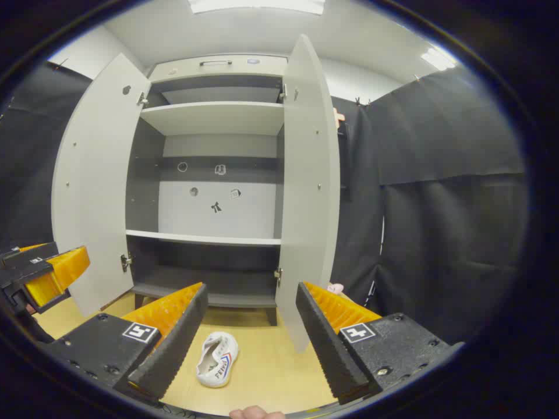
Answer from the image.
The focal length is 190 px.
If you stretched a string from pixel (244, 290) straight to pixel (96, 209), how long would it be?
(A) 19.6in
(B) 130.6in
(C) 69.4in
(D) 36.9in
A
is pixel (266, 182) behind pixel (227, 277) depth-wise
(A) No
(B) Yes
B
Is pixel (244, 290) at less than 30in from the camera?
(A) No
(B) Yes
B
Could you estimate how far pixel (259, 241) is from the camera?
(A) 27.8in
(B) 18.5in
B
